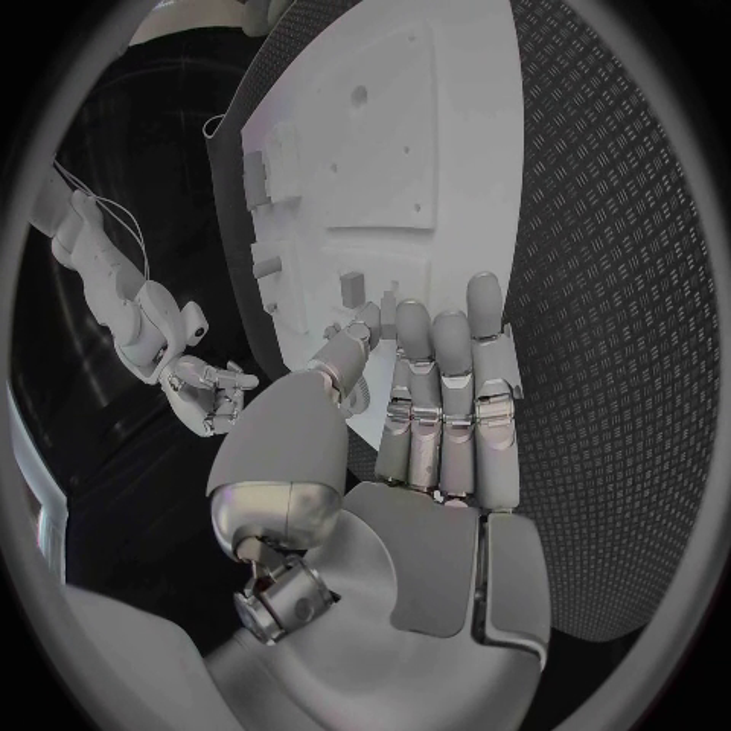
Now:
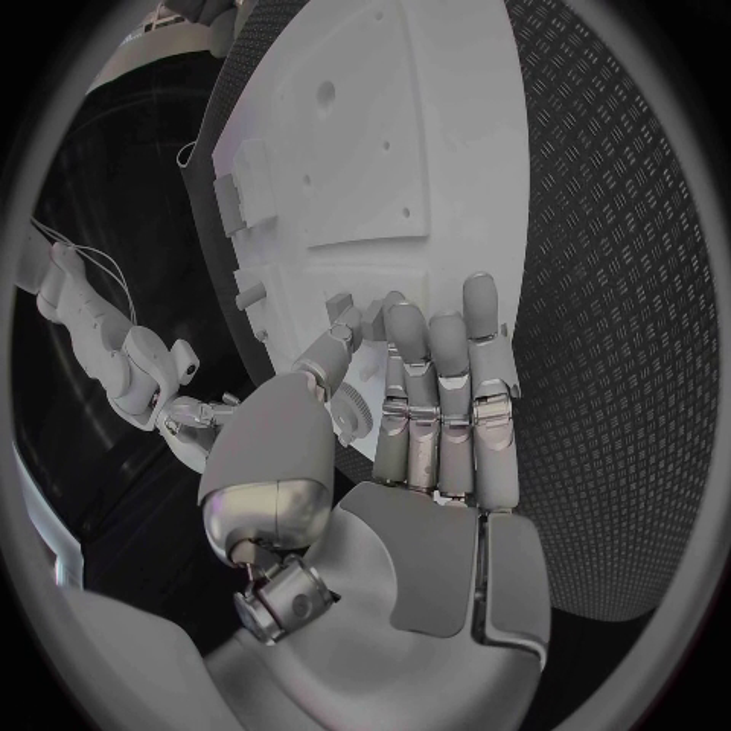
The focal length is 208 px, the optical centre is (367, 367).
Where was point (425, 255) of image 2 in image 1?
[430, 246]
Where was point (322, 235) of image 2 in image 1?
[341, 218]
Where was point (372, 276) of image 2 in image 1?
[382, 259]
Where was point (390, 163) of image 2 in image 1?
[407, 165]
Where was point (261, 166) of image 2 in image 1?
[291, 149]
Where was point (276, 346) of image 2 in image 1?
[284, 320]
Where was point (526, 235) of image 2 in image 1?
[515, 237]
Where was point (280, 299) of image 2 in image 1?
[295, 273]
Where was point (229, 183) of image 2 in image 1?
[257, 160]
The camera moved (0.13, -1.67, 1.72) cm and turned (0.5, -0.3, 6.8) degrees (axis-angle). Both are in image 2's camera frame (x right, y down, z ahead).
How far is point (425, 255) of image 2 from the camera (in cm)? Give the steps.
Same point in image 1: (430, 246)
Lens distortion: too large to triangulate
Estimated depth ≈ 10.8 cm
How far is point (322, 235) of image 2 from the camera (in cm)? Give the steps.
Same point in image 1: (341, 218)
Lens distortion: too large to triangulate
Estimated depth ≈ 13.9 cm
